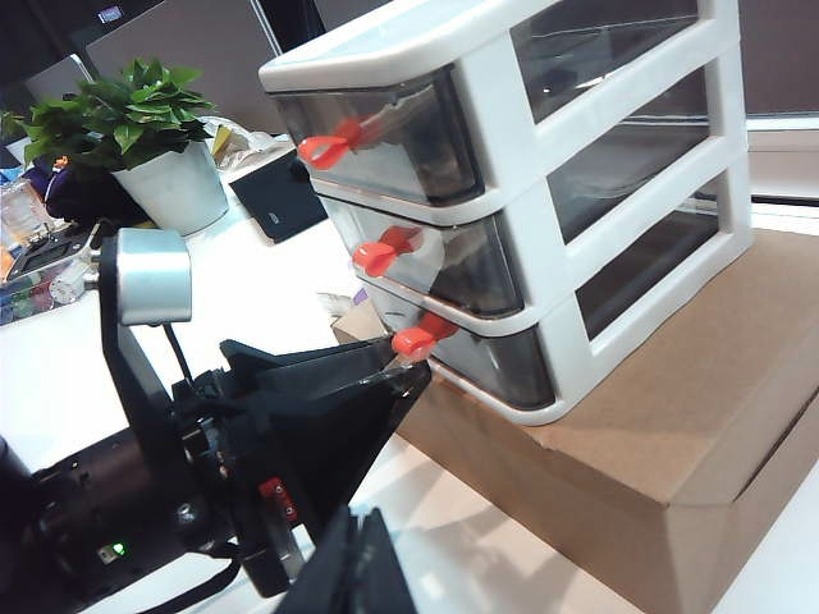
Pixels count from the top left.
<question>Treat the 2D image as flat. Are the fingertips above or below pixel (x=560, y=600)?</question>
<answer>above</answer>
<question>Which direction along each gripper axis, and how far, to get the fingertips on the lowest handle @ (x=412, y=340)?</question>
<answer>right 0.004 meters, down 0.075 meters and forward 0.161 meters</answer>
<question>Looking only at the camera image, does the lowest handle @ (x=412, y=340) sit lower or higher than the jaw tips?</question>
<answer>higher</answer>
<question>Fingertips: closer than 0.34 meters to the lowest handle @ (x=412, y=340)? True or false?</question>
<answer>true</answer>
